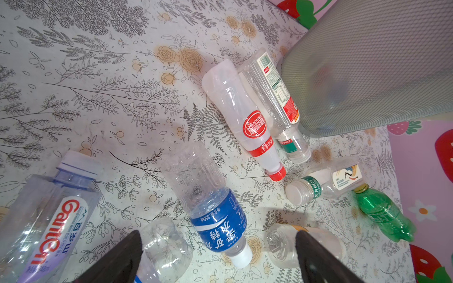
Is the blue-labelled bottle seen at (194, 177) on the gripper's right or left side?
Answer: Left
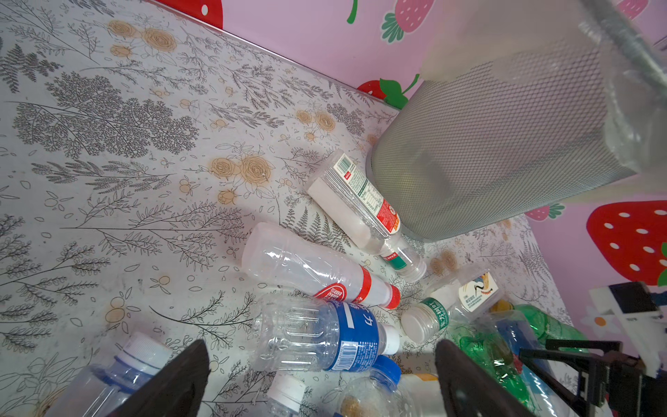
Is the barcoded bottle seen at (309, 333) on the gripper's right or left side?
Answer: Left
